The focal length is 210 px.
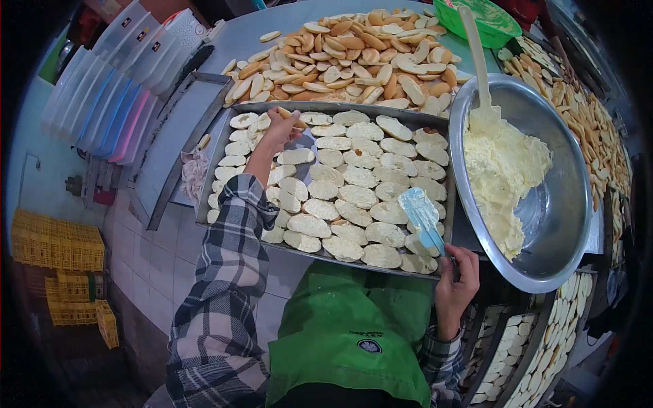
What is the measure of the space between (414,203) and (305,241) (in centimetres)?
25.2

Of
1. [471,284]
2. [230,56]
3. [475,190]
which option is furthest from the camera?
[230,56]

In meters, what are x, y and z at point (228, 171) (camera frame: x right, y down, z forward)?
(-0.266, -0.098, 0.515)

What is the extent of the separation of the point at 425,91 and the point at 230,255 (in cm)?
60.7

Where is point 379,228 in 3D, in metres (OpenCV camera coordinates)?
(0.106, 0.041, 0.420)

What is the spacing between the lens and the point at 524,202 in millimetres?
374

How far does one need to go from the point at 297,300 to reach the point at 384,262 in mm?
213

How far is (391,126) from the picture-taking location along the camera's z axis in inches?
17.96

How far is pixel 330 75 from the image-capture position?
501 mm

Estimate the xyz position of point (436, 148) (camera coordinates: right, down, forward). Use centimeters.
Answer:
(25.6, -13.9, 43.1)

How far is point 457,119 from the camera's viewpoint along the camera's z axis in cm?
30.3

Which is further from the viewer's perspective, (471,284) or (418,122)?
(418,122)

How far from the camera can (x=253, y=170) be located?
360mm

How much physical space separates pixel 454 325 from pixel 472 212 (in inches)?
6.98

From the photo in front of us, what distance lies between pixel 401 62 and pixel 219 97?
1.917 ft

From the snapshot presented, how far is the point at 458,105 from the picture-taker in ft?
1.003

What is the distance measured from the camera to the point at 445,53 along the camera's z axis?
1.529ft

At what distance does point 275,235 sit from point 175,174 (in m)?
0.434

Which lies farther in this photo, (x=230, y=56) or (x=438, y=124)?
(x=230, y=56)

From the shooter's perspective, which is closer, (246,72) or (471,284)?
(471,284)

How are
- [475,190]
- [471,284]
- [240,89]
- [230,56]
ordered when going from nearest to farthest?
[471,284]
[475,190]
[240,89]
[230,56]

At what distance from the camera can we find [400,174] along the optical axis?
1.432 ft

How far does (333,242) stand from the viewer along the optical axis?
0.438 meters
